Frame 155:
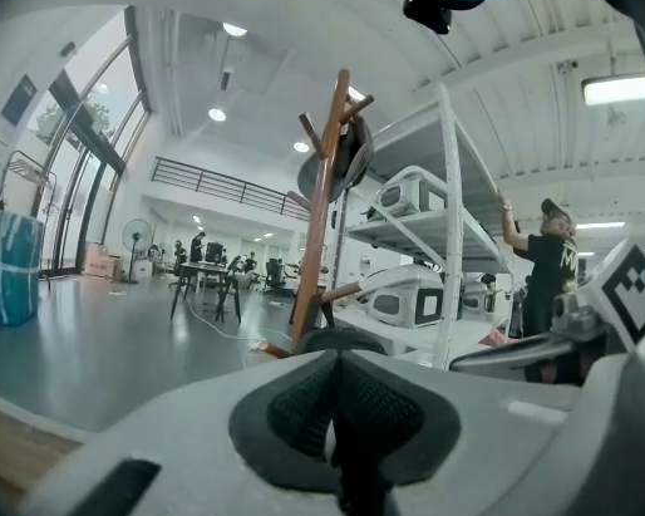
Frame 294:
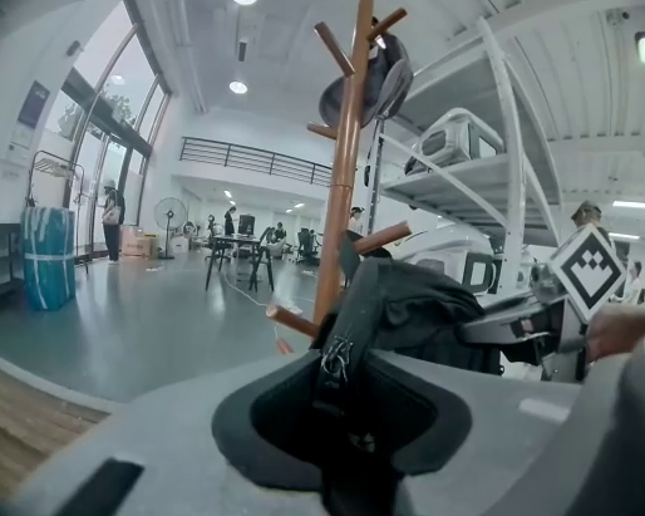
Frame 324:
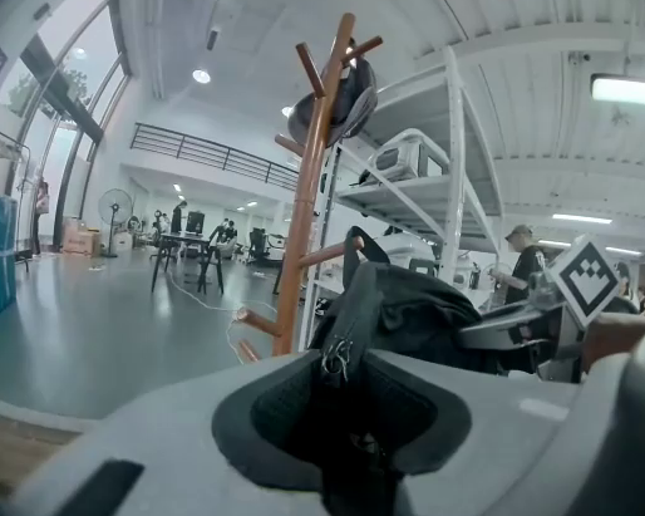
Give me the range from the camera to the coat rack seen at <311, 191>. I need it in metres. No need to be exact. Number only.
0.3

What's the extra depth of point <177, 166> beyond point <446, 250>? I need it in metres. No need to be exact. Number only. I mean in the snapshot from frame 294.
3.8

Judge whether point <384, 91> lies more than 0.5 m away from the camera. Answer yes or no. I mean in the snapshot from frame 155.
Yes.

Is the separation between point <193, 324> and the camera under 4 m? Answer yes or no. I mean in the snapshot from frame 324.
Yes.

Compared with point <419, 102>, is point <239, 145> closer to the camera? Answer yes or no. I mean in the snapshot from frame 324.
No.

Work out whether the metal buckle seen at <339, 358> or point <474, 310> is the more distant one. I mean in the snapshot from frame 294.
point <474, 310>

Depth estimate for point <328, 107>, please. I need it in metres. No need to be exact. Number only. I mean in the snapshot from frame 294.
0.3

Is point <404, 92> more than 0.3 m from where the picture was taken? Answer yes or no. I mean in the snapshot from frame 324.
Yes.

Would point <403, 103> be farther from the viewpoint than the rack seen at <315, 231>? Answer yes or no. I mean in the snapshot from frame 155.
Yes.

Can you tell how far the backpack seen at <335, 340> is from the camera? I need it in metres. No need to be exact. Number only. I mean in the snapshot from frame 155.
0.3

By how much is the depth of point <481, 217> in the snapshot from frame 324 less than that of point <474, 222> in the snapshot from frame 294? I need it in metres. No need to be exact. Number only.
0.5

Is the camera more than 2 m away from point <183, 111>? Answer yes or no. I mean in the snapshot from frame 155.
Yes.

